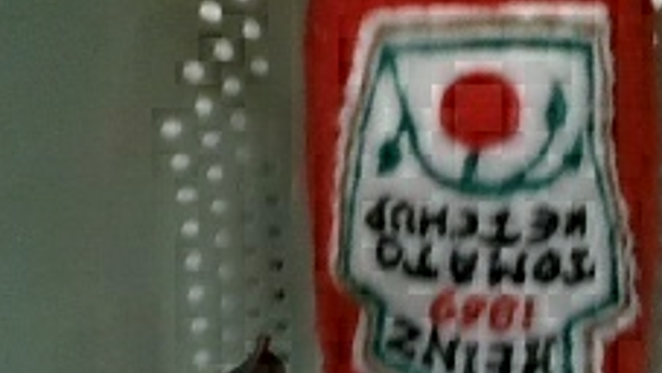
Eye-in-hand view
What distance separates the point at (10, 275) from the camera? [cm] 18.7 centimetres
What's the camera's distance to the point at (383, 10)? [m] 0.159 metres
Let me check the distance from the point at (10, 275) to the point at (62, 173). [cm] 2.4 centimetres
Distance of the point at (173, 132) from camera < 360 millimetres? yes
